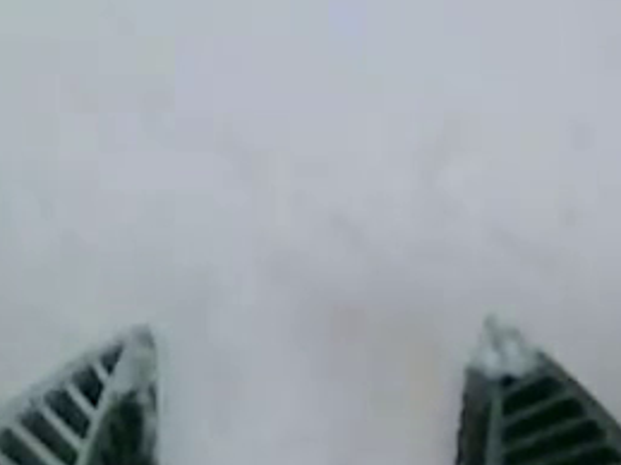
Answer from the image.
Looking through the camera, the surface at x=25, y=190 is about 23.0 cm away.
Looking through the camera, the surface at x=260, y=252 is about 22.6 cm away.
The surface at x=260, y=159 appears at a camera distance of 23.6 cm.
